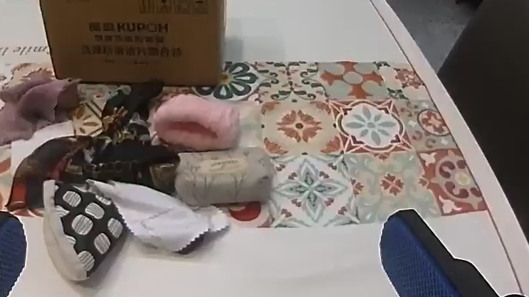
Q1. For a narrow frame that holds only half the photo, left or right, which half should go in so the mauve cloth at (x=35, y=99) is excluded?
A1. right

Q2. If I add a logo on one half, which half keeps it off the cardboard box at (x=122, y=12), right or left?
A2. right

